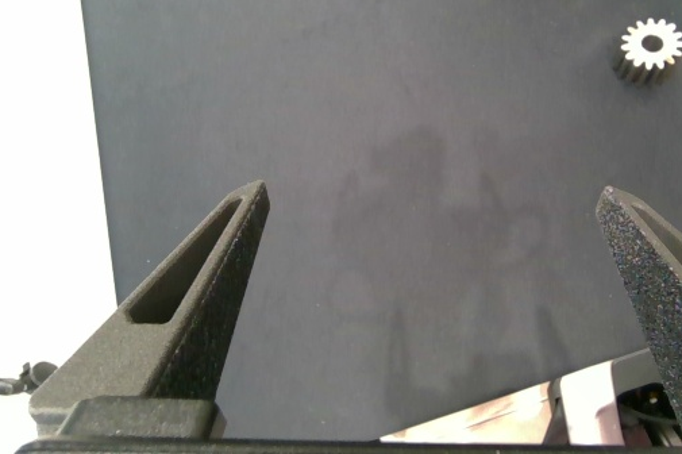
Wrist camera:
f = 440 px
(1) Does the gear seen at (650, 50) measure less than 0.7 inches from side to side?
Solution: no
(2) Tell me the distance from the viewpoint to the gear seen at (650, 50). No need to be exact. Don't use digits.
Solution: thirteen inches
